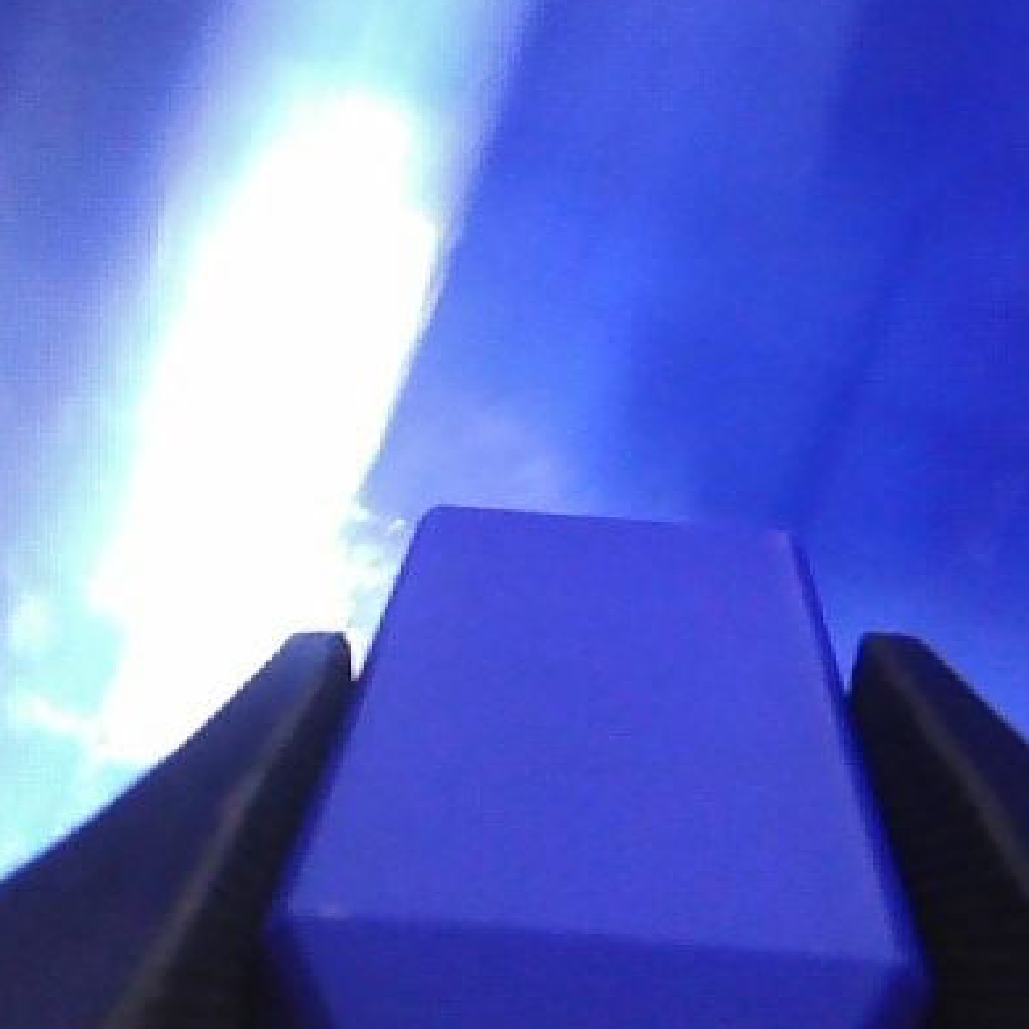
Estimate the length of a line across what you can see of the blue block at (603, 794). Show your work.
Physical size ~ 3.8 cm
Edges: (325, 791), (865, 798)
Size in the image = sqrt((865 - 325)**2 + (798 - 791)**2) = 540 px
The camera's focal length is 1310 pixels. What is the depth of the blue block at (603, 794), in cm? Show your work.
Depth = focal length * physical size / size in the image = 1310 * 3.8 / 540 = 9.2 cm
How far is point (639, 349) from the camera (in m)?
0.281
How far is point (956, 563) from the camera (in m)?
0.278
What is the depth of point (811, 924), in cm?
8.1
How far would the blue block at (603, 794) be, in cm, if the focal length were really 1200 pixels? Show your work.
Depth = focal length * physical size / size in the image = 1200 * 3.8 / 540 = 8.4 cm
